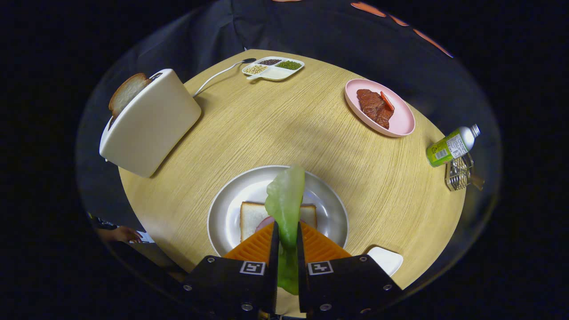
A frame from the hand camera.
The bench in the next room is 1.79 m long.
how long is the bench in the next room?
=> The bench in the next room is 1.79 m long.
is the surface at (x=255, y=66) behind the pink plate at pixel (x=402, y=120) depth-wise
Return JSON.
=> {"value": true}
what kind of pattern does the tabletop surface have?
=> light wood grain
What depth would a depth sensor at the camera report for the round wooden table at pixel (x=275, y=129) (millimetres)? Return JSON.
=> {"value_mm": 255}
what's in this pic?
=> A gripper holds a green leaf over bread on a round plate, with a toaster and other food items around the table.
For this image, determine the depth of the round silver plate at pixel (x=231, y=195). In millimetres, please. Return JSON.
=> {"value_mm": 193}
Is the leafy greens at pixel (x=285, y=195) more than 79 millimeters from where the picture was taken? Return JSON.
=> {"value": true}
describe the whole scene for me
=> A gripper with orange pads is holding a leafy green above a slice of bread on a silvery plate. Around it on a light wood table are a white toaster with bread in it, a small divided dish, a pink plate of reddish food and a green bottle. The area around the table is dark.
